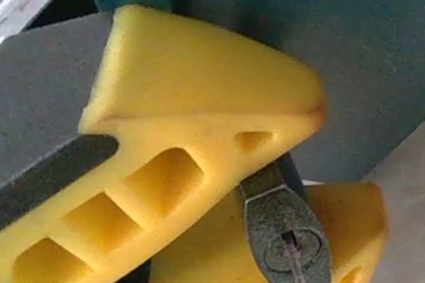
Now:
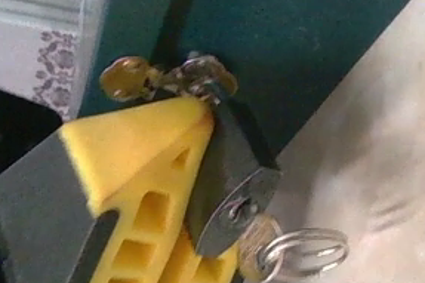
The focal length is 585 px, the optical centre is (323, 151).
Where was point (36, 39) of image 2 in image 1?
out of view
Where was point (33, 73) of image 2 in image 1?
hidden
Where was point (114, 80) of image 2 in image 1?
moved
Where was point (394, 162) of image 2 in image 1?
out of view
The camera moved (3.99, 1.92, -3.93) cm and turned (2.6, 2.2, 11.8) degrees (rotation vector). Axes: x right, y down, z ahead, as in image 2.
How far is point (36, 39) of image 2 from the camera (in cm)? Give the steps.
Match in image 1: out of view, so can't triangulate
Depth ≈ 82.5 cm
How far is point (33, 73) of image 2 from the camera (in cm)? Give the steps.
Match in image 1: hidden, so can't triangulate
Depth ≈ 80.9 cm
